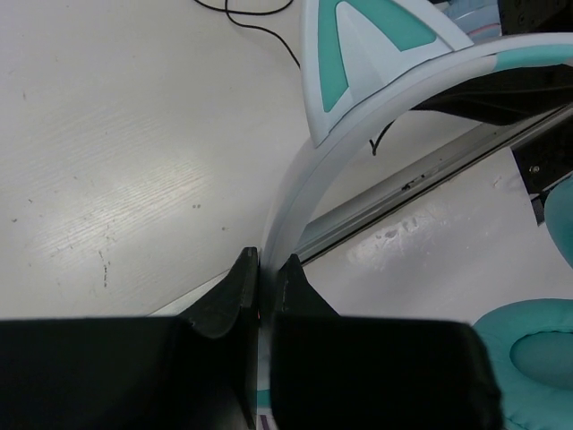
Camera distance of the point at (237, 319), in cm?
7.5

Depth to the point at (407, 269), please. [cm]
46.5

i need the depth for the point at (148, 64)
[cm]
38.9

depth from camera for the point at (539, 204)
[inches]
19.8

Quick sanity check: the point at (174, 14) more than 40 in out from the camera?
nope

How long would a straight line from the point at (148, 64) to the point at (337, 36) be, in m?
0.355

